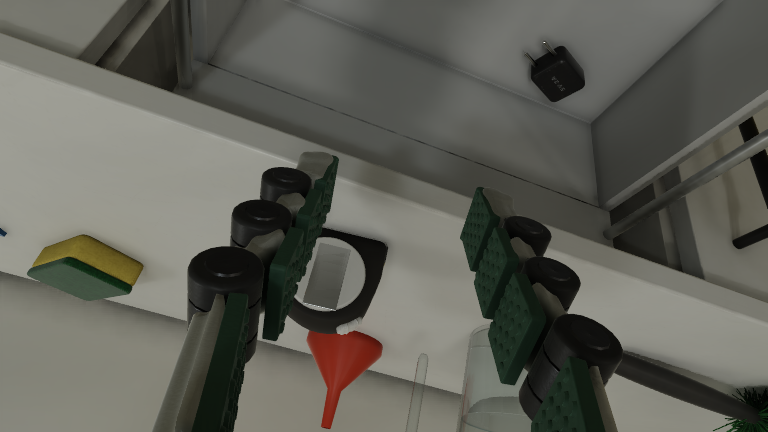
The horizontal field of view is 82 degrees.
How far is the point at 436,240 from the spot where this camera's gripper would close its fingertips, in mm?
162

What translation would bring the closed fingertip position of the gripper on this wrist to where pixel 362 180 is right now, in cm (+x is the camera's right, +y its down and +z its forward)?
(-1.9, -2.4, 12.5)

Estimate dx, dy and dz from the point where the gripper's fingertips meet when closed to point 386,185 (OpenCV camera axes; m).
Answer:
(-0.004, -0.021, 0.128)

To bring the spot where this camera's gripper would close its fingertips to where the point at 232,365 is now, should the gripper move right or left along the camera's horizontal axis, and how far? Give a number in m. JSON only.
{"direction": "left", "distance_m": 0.030}

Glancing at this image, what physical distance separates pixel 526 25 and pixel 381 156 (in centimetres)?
18.3

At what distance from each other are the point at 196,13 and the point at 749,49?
397 mm

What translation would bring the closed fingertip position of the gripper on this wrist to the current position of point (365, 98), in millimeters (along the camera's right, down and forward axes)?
(-22, -107, 247)

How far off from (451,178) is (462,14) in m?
0.154

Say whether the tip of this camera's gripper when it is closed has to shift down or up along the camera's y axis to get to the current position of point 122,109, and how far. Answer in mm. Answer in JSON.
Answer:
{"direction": "up", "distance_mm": 62}

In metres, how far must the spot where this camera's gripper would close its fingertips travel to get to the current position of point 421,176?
0.229

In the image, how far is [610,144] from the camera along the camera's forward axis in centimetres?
43.9

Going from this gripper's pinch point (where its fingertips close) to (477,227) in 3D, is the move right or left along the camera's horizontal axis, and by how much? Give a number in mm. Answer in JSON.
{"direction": "right", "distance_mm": 26}

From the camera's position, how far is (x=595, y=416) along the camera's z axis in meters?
0.077

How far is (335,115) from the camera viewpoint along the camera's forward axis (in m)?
0.377

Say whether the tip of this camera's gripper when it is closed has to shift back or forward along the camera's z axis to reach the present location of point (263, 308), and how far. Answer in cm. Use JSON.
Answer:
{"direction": "back", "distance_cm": 3.7}

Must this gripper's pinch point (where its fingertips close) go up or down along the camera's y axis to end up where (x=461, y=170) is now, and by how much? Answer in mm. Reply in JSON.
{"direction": "up", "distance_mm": 42}

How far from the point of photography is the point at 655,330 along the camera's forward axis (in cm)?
36.6

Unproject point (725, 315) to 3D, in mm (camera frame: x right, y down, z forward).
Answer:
(248, 72, 324)

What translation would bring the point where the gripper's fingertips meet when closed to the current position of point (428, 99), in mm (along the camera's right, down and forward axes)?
(36, -112, 273)

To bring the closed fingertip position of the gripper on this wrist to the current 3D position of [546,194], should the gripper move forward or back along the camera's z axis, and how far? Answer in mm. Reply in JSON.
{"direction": "forward", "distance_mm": 261}
